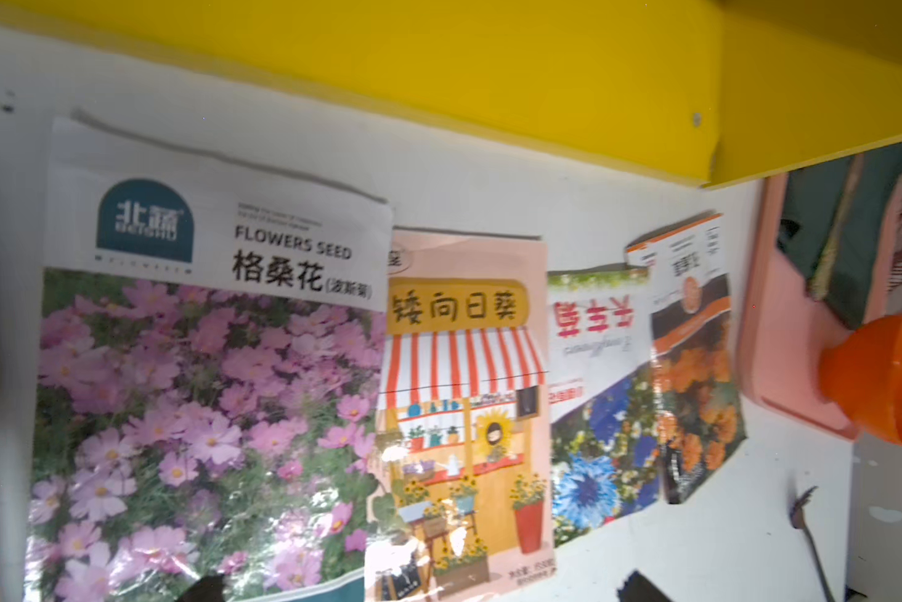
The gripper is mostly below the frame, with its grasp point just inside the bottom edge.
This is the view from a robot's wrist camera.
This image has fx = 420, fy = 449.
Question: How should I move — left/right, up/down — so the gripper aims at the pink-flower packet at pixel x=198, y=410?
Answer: 0.078 m left, then 0.007 m up

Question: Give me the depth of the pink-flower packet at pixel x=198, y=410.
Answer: around 0.144 m

